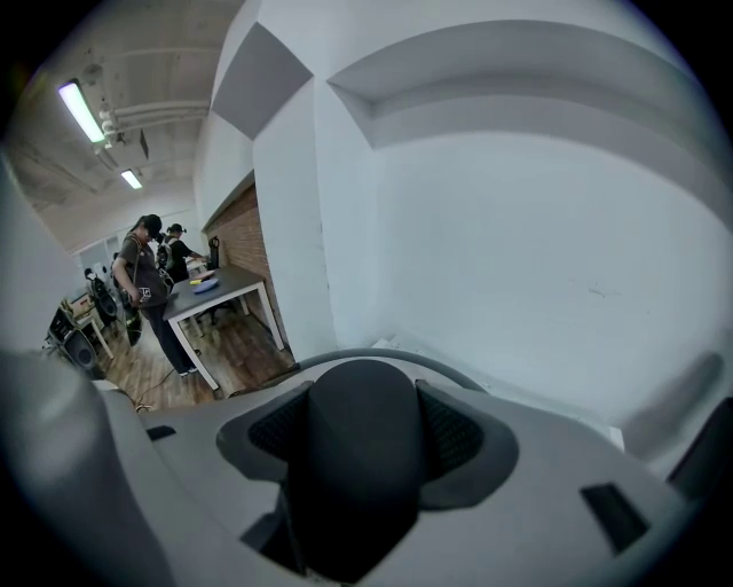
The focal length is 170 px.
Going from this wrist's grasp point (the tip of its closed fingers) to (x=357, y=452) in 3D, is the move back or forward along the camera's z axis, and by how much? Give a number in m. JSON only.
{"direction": "back", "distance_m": 0.036}

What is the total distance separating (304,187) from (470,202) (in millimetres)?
374

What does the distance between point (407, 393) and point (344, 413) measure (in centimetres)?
3.9

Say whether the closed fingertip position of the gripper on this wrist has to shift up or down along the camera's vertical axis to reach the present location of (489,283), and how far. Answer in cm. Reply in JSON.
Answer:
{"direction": "up", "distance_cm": 8.6}

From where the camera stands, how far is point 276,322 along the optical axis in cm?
141.1

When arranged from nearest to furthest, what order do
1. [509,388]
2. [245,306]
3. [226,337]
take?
[509,388] < [226,337] < [245,306]

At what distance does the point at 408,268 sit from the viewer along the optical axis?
0.479 m

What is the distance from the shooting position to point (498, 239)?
1.012ft

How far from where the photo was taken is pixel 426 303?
0.483 m

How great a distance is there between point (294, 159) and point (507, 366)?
2.518 ft

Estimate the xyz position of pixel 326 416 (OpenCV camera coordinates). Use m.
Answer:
(-0.022, 0.067, 0.085)

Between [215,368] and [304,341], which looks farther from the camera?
[215,368]

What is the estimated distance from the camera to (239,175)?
2.279 feet

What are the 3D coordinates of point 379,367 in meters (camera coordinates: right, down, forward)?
(0.009, 0.044, 0.105)

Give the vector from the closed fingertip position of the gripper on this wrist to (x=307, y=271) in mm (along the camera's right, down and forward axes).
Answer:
(-151, -125, 345)

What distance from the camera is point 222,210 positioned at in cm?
139.4

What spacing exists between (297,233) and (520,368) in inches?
27.79

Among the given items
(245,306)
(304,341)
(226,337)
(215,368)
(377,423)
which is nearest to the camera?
(377,423)

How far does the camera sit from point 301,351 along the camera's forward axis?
2.391ft

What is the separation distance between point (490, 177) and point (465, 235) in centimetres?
13.9

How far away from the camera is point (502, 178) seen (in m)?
0.255

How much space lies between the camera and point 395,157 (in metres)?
0.370

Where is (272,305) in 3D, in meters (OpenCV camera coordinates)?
(-0.775, 0.064, 1.325)

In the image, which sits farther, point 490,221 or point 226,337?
point 226,337

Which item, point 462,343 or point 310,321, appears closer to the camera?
point 462,343

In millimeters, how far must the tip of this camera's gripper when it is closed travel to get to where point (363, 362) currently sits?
12

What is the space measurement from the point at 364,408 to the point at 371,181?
1.686ft
